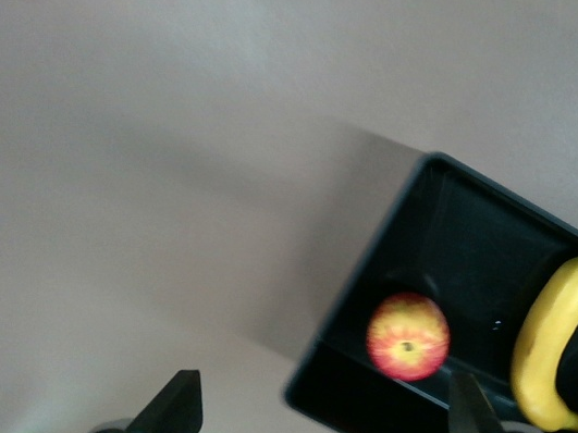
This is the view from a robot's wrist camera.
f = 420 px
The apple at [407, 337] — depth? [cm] 36.1
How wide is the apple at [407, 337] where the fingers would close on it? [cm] 7.3
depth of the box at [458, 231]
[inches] 15.5
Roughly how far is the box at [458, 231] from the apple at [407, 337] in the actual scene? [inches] 4.4
